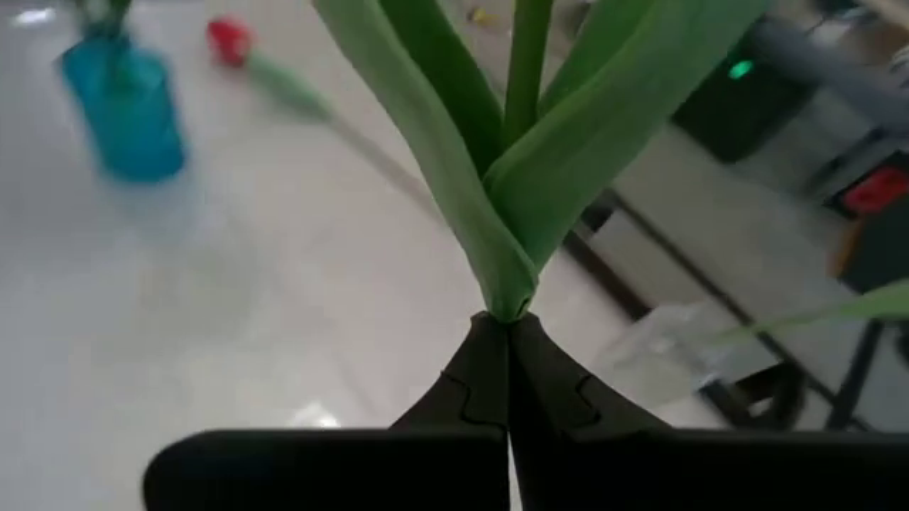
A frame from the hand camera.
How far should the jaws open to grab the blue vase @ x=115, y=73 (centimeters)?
6.1 cm
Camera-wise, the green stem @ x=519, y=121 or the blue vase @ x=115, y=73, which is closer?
The green stem
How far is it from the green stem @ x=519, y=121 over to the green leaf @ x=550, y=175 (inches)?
0.6 in
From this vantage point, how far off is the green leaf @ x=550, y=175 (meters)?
0.096 m
